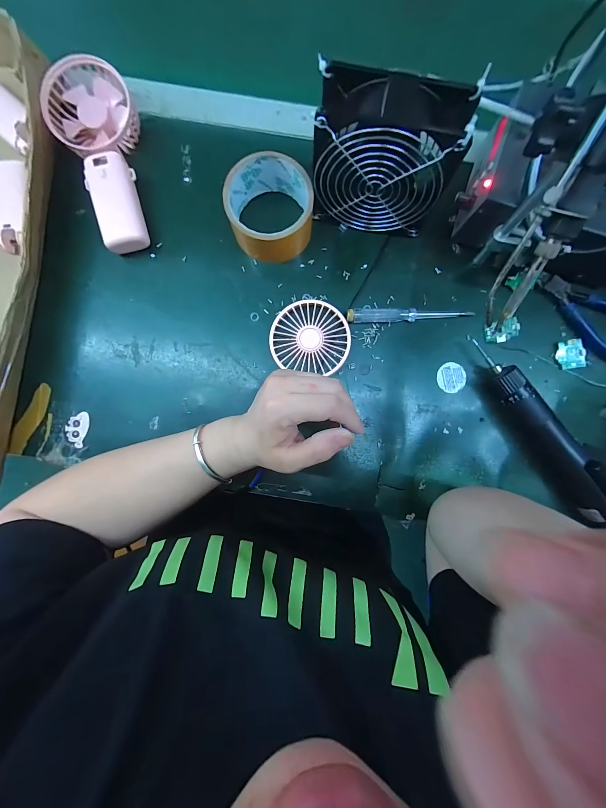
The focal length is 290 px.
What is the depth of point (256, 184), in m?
0.28
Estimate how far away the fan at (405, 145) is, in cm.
27.0
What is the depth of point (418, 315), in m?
0.31
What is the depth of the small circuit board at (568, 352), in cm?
31.7
